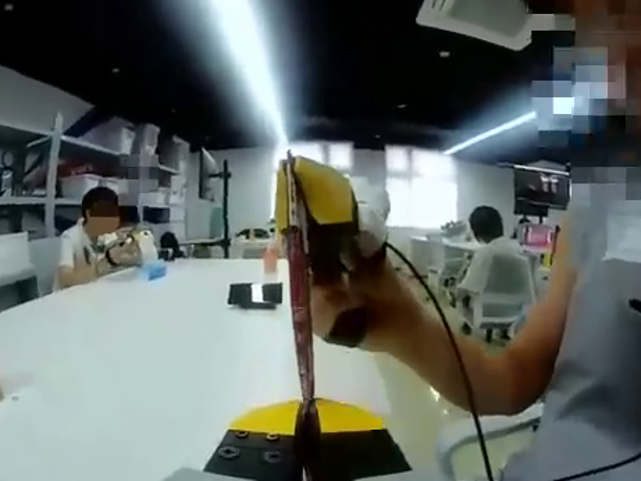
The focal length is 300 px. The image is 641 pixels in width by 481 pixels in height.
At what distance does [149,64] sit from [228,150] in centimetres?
264.4

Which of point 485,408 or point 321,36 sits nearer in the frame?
point 485,408

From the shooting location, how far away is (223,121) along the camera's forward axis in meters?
4.180

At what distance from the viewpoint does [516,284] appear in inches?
57.38

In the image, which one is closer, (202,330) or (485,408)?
(485,408)

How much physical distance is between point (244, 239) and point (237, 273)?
217.7 cm

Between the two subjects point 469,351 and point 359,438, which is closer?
point 359,438

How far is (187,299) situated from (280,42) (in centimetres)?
248.8

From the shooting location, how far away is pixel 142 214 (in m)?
3.198

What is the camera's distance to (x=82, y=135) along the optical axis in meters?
2.368

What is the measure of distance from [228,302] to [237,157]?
14.753 feet

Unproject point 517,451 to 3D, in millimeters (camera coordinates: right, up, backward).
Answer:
(350, -356, -323)

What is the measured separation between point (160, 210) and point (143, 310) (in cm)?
343.7

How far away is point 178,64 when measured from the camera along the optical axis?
2.395 metres

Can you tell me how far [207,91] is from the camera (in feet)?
10.217

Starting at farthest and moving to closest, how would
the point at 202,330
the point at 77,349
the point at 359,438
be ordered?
1. the point at 202,330
2. the point at 77,349
3. the point at 359,438

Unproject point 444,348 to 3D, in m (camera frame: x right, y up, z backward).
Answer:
(0.126, -0.107, -0.264)

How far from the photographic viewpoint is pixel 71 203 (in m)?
1.945

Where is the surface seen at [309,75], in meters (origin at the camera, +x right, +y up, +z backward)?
(-0.124, 1.894, -2.992)

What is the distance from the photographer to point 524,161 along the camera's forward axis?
468.1 centimetres

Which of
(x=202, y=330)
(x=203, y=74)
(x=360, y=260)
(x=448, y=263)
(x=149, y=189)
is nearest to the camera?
(x=360, y=260)

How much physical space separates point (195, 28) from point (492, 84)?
10.140ft

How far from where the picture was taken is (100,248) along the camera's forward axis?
1.198 meters
